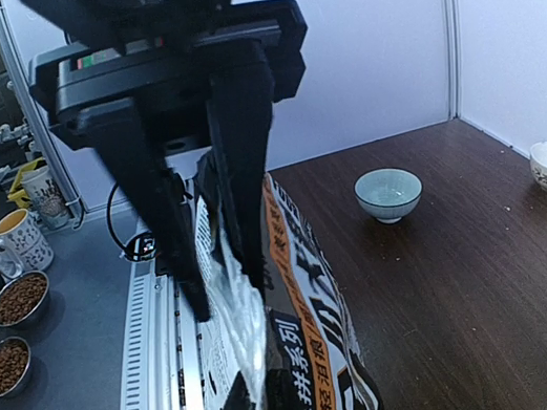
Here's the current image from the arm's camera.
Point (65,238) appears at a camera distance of 0.718 metres.
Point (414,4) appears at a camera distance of 0.728 metres.
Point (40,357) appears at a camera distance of 0.444 metres.
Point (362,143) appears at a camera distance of 0.876 metres.
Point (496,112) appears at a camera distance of 0.729 metres.
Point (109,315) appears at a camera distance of 0.507 metres.
